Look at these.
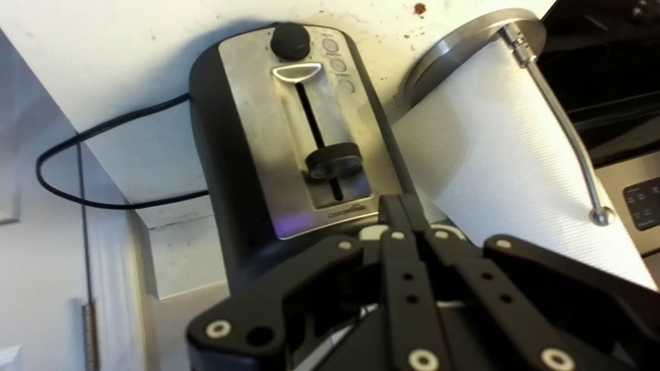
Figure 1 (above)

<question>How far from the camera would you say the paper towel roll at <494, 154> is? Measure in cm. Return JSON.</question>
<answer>{"estimate_cm": 38.0}</answer>
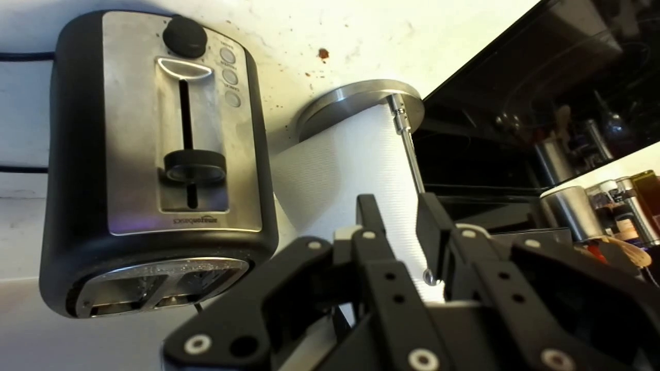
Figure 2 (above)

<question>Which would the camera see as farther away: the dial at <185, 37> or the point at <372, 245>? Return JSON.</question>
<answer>{"estimate": "dial at <185, 37>"}</answer>
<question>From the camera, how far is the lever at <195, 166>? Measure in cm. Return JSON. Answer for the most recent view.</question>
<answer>{"estimate_cm": 21.9}</answer>
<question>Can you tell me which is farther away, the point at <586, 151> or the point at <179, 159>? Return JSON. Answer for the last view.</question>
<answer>{"estimate": "point at <586, 151>"}</answer>
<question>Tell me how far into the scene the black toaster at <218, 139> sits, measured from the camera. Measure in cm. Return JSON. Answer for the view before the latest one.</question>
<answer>{"estimate_cm": 26.8}</answer>
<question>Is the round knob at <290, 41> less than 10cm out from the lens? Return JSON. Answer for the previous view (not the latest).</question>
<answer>{"estimate": false}</answer>
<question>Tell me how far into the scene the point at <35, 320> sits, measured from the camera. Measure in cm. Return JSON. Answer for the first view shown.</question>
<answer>{"estimate_cm": 51.3}</answer>
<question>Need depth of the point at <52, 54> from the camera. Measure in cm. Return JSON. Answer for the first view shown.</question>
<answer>{"estimate_cm": 26.8}</answer>
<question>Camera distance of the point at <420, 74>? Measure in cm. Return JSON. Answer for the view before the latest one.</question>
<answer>{"estimate_cm": 41.3}</answer>
